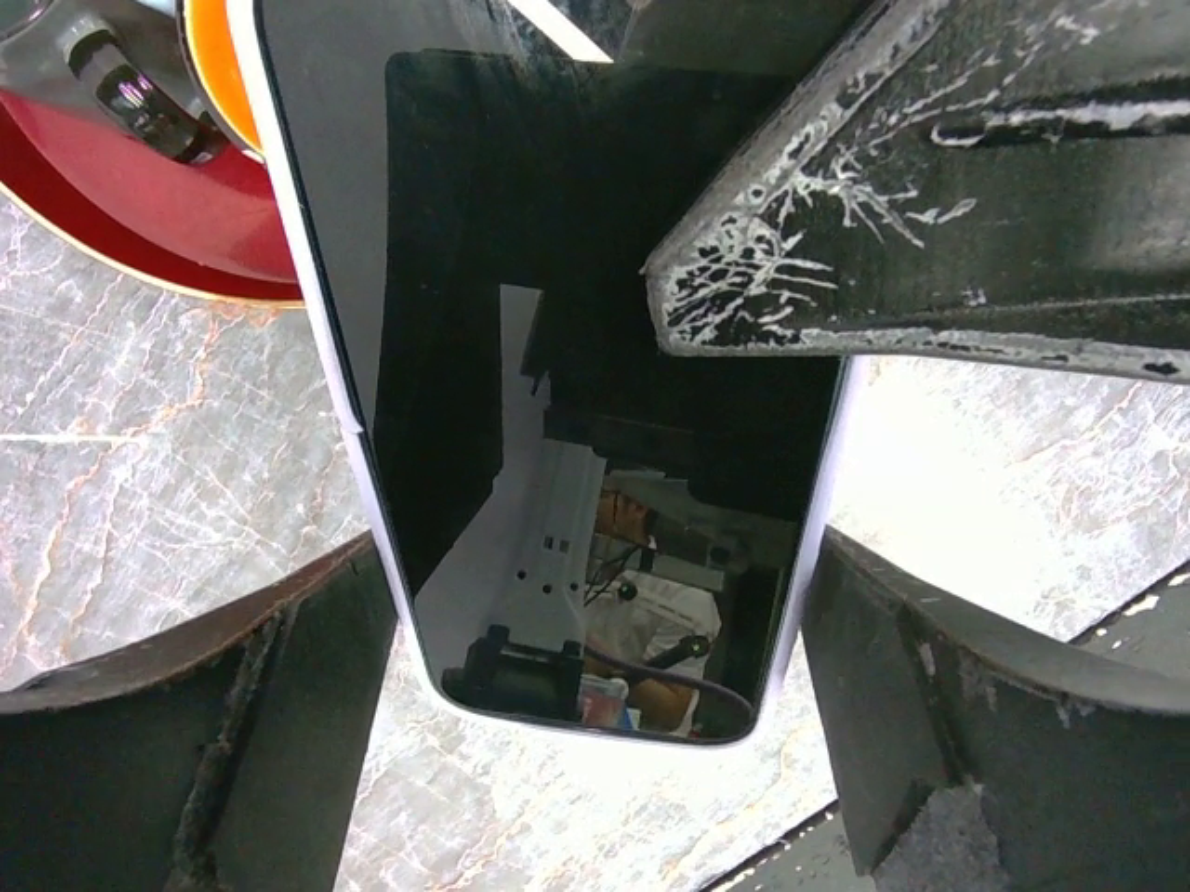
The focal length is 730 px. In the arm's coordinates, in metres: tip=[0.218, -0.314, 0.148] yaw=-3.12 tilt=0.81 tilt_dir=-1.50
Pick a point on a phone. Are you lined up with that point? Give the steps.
Phone: pixel (597, 506)
Where the gripper would land if it went straight down: (597, 540)
Offset right in the picture ≈ 0.002 m
Offset up in the picture ≈ 0.012 m
Picture right, in the arm's axes = (cos(yaw), sin(yaw)) = (cos(-3.12), sin(-3.12)) = (-1.000, -0.022)
Picture up, in the arm's axes = (-sin(yaw), cos(yaw)) = (0.022, -1.000)
Move = offset right · picture right + offset up · picture up = 0.002 · (-1.000, -0.022) + 0.012 · (0.022, -1.000) = (-0.002, -0.012) m
New position = tip + move = (0.218, -0.314) + (-0.002, -0.012) = (0.216, -0.326) m
Distance to move = √((-0.002)² + (-0.012)²) = 0.012 m
Lined up (within 0.02 m)? 0.012 < 0.02, so yes
